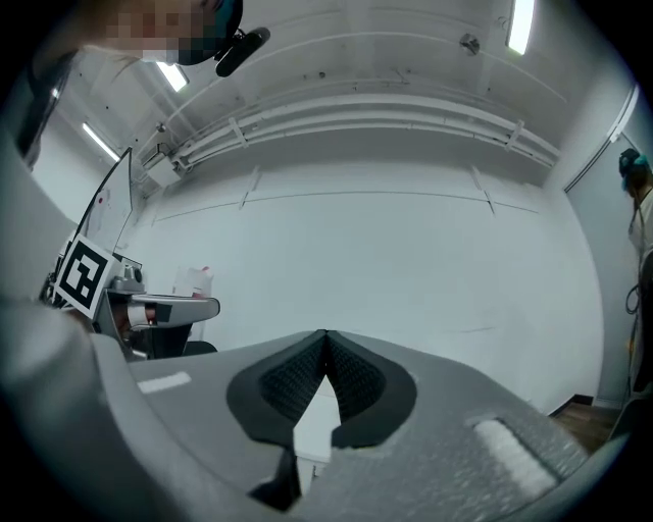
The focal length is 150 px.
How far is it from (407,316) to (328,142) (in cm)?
195.4

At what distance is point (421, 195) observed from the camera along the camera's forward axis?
42.82 inches

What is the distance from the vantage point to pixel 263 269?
1.11 m

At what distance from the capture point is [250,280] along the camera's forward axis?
1095 mm

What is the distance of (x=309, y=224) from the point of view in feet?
3.84

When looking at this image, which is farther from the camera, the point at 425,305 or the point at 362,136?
the point at 362,136

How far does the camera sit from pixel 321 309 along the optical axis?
93.0 cm

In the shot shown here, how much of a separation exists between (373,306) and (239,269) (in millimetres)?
1047

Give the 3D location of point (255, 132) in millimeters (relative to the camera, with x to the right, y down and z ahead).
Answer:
(-711, -1258, 1202)

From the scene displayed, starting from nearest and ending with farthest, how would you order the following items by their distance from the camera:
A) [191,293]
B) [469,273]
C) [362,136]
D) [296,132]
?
[469,273], [191,293], [296,132], [362,136]

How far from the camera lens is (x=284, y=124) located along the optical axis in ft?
3.73

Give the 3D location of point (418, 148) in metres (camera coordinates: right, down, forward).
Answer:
(1.001, -1.196, 1.323)

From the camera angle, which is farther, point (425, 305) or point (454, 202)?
point (454, 202)

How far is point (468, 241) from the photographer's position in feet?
2.90

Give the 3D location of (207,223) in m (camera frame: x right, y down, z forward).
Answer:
(-1.333, -0.383, 1.452)

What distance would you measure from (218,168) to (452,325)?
324.7cm

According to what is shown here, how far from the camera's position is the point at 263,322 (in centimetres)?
96.3

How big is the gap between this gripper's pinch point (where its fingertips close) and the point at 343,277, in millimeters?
882

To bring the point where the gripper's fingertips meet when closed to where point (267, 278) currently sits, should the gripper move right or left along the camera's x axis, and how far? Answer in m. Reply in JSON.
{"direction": "left", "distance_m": 0.422}

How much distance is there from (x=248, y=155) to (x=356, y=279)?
2271 mm

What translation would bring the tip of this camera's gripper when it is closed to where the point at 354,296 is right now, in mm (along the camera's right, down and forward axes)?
(177, 183, 817)

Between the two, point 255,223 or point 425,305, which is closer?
point 425,305

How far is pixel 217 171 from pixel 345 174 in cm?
198.8

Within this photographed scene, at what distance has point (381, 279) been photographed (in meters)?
0.93

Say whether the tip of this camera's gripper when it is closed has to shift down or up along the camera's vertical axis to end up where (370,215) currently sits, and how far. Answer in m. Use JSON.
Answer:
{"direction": "up", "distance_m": 0.369}

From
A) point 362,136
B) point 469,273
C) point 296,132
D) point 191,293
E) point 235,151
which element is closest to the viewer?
point 469,273

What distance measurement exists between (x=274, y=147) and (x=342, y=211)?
1540 mm
